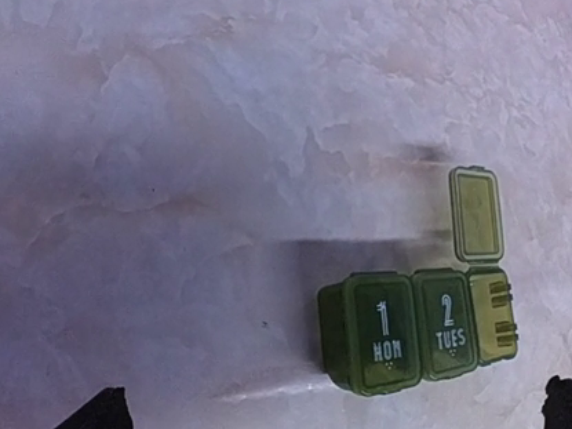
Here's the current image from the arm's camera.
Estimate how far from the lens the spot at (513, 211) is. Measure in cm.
24.3 centimeters from the camera.
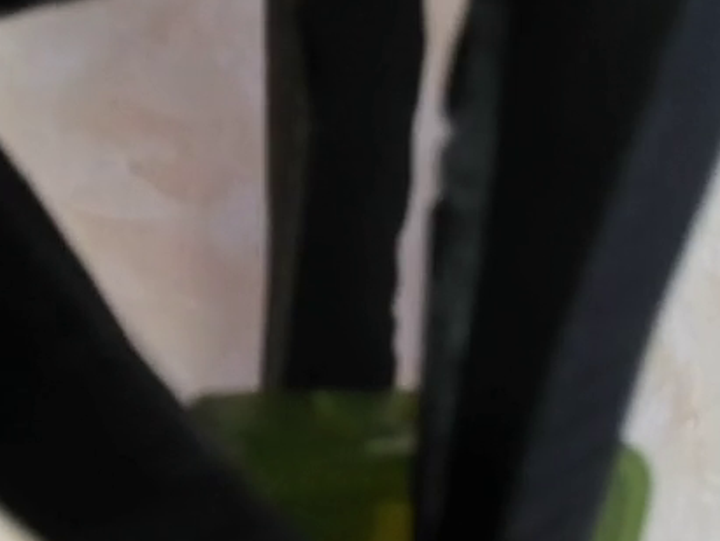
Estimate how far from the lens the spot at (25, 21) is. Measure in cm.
17.3 centimeters from the camera.
